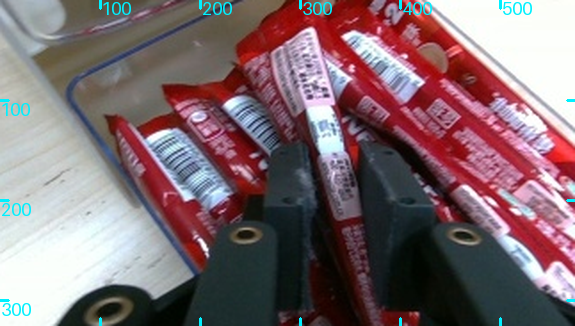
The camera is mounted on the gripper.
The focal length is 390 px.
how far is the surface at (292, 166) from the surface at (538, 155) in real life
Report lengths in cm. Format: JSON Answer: {"estimate_cm": 8.5}
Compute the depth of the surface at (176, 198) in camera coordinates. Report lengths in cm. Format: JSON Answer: {"estimate_cm": 11.0}
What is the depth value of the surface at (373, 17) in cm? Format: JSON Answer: {"estimate_cm": 14.5}
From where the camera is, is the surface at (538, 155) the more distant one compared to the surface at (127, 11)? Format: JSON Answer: {"estimate": true}
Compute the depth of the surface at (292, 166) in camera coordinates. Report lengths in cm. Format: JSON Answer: {"estimate_cm": 8.8}
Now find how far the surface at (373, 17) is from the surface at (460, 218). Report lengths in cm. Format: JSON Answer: {"estimate_cm": 8.2}
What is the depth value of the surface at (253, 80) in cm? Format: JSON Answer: {"estimate_cm": 12.1}
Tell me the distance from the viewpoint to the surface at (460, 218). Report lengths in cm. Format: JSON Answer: {"estimate_cm": 10.9}
